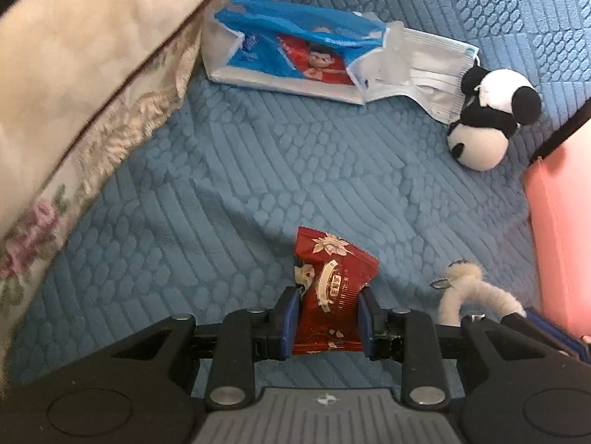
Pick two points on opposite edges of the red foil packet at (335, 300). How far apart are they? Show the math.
Physical size ≈ 5.6 cm
Edges: (335, 348), (337, 237)
Size in pixels = sqrt((337 - 335)^2 + (348 - 237)^2) = 111 px
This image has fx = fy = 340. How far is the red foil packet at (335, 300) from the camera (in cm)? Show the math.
Distance from the camera = focal length * physical size / size in pixels = 340 * 5.6 / 111 = 17.2 cm
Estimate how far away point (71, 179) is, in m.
0.142
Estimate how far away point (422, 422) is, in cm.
5.2
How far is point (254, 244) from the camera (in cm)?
20.2
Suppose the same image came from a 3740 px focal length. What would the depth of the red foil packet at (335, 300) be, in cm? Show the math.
Distance from the camera = focal length * physical size / size in pixels = 3740 * 5.6 / 111 = 188.7 cm
